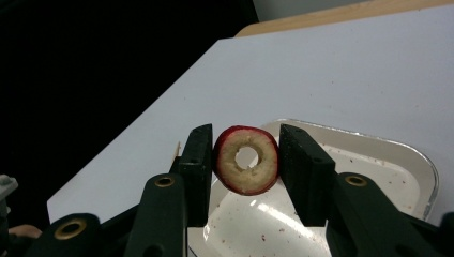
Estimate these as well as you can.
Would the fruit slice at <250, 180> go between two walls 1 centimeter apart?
nope
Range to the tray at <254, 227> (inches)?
7.5
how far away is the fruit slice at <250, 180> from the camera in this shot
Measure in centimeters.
7.9
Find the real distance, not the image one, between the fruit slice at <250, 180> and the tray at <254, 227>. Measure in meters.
0.129
